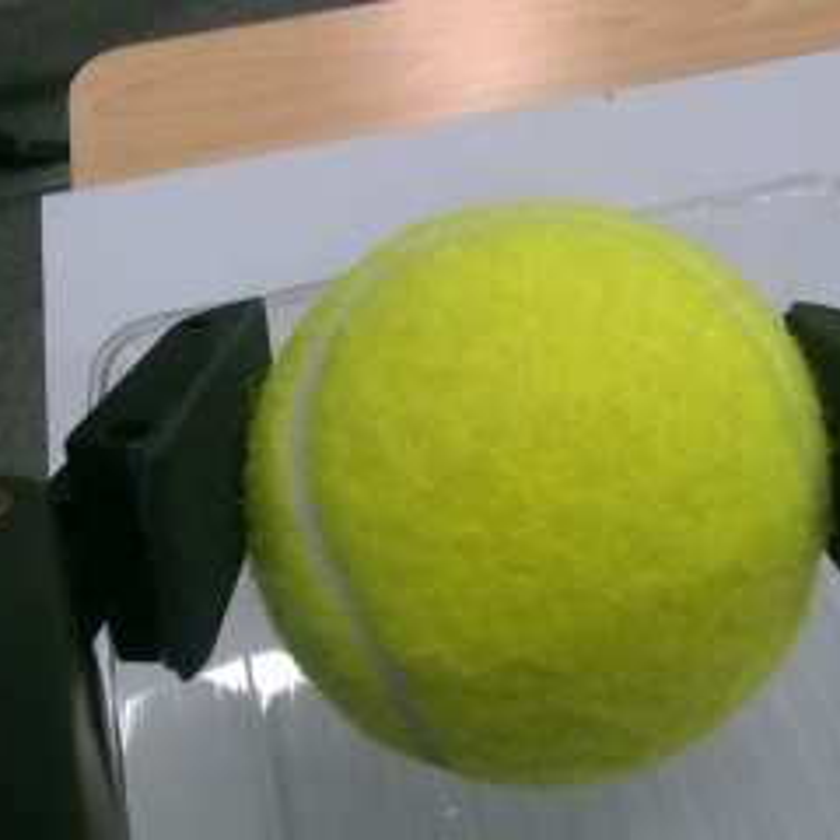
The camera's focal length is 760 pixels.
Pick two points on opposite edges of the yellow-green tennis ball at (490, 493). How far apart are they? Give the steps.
Real size ≈ 6.7 cm
Opposite edges: (250, 493), (824, 493)
Size in the image = 824 − 250 = 574 px
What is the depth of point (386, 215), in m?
0.254
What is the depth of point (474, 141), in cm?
26.7
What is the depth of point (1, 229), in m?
1.111
